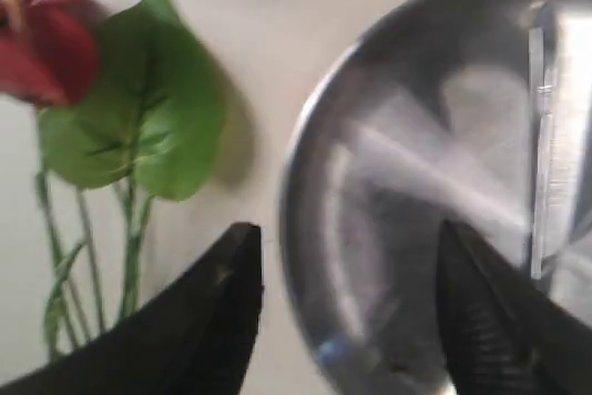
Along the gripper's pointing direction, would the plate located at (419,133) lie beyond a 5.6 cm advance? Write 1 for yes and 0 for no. 1
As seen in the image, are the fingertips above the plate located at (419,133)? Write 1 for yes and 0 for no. 0
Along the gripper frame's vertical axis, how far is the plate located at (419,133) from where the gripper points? down 2.0 cm
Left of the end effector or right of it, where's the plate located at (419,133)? right
